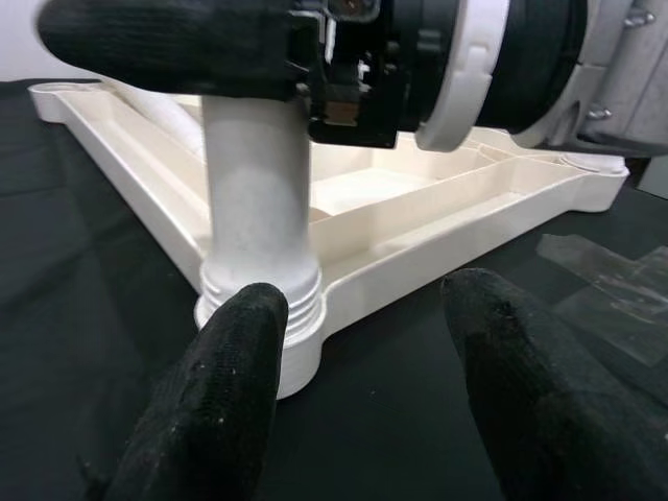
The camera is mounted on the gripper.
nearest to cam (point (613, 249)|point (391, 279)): Point (391, 279).
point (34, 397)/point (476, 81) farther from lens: Point (34, 397).
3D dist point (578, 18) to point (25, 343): 0.274 metres.
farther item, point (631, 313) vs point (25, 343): Point (631, 313).
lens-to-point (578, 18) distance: 0.100 metres.
